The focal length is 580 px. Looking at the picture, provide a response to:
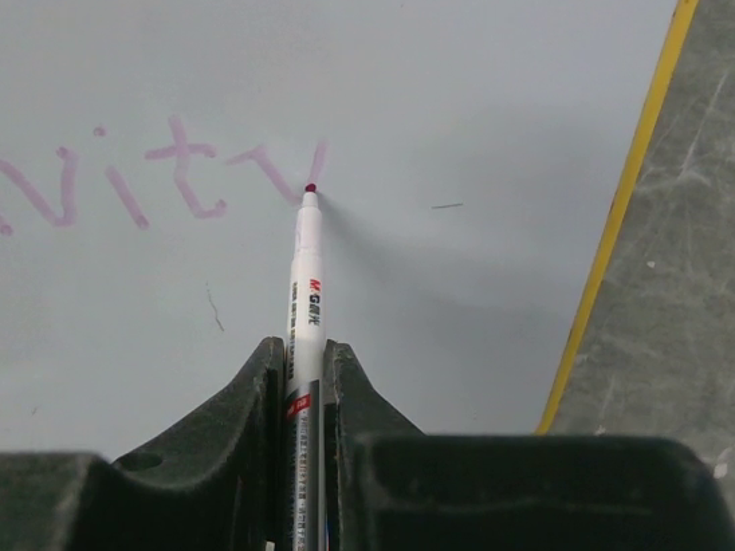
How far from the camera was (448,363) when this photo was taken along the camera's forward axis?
0.255 m

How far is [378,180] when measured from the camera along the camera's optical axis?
185 mm

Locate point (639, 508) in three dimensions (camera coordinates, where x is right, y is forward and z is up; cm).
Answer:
(1.5, 3.4, -1.3)

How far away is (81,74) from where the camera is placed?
5.73 inches

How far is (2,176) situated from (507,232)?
162mm

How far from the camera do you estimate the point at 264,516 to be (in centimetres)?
9.9

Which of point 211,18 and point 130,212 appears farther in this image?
point 130,212

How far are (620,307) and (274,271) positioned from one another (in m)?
0.264

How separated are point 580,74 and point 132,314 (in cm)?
16.5

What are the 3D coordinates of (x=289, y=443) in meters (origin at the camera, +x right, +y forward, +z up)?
(-0.016, 0.117, -0.034)

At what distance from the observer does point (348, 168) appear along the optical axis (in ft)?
0.590

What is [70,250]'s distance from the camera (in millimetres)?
180

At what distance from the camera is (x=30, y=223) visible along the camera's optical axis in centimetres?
17.0

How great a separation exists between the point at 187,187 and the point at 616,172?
13.9 cm

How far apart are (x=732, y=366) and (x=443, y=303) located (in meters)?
0.258

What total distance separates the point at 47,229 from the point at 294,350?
0.310 ft

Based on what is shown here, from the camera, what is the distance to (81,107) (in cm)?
15.1

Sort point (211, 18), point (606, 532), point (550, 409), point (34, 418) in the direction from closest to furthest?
1. point (606, 532)
2. point (211, 18)
3. point (34, 418)
4. point (550, 409)

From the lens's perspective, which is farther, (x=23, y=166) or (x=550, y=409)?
(x=550, y=409)

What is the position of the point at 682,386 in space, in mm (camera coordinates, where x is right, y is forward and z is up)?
(196, 373, -70)

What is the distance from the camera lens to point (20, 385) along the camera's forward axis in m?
0.213

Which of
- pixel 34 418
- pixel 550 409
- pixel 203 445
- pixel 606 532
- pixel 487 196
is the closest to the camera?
pixel 606 532

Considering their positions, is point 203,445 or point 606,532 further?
point 203,445
